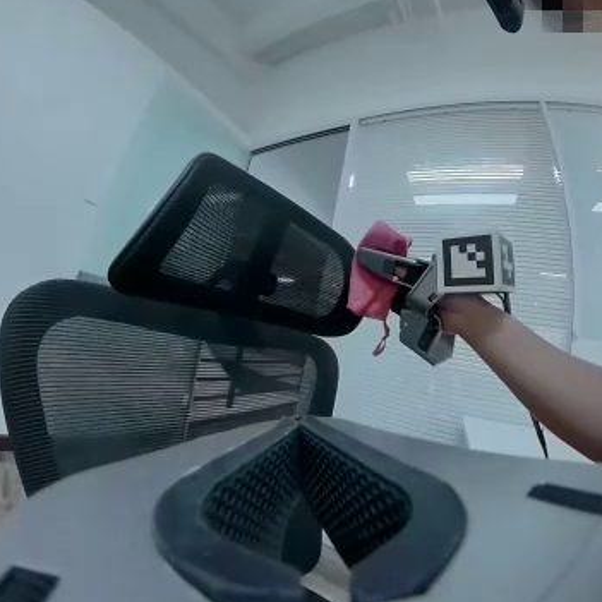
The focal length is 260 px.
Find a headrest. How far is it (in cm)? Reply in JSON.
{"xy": [239, 261], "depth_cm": 30.9}
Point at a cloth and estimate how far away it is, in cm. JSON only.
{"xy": [378, 287], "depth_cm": 34.4}
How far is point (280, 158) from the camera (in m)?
1.828
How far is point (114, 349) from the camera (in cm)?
24.9
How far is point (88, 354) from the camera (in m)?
0.227
